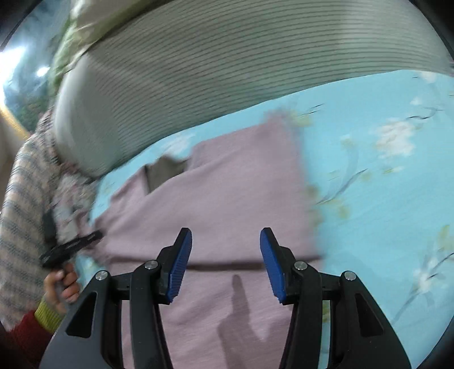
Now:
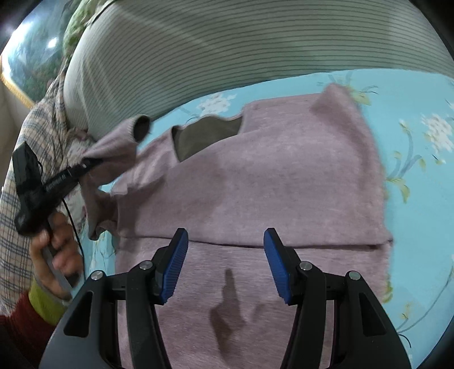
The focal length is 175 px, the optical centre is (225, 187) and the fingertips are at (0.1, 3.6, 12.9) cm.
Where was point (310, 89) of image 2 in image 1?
[256, 120]
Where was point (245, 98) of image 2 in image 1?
[200, 136]
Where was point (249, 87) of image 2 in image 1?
[206, 124]
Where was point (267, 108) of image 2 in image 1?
[215, 145]
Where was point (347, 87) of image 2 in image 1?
[289, 112]
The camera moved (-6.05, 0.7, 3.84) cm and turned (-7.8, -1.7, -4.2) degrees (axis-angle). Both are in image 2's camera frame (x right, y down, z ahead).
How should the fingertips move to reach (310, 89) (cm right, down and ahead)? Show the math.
Match in image 1: (256, 120)
Lens distortion: too large to triangulate
Depth by eye ~ 20.8 cm
Right of the camera ~ 12.7 cm
Down from the camera ~ -14.6 cm
From the fingertips = (right, down, depth) - fingertips = (12.7, -14.6, 20.8) - (0.1, 3.6, 12.9) = (12.6, -18.2, 7.9) cm
Between the fingers? no
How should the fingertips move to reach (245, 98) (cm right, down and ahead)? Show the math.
Match in image 1: (200, 136)
Lens distortion: too large to triangulate
Depth by eye ~ 25.7 cm
Right of the camera ~ 3.2 cm
Down from the camera ~ -14.4 cm
From the fingertips = (right, down, depth) - fingertips = (3.2, -14.4, 25.7) - (0.1, 3.6, 12.9) = (3.1, -18.0, 12.8) cm
Between the fingers? no
